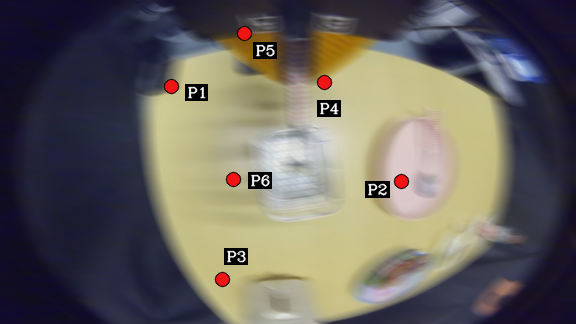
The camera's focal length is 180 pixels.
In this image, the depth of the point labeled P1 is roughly 24.4 cm.
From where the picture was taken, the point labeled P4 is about 27.4 cm away.
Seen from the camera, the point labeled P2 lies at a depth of 29.4 cm.
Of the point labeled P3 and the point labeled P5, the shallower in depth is the point labeled P5.
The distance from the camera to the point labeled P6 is 27.3 cm.
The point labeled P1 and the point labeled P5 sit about 27.0 cm from each other.
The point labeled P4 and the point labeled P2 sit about 24.5 cm from each other.
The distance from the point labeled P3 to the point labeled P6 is 26.6 cm.
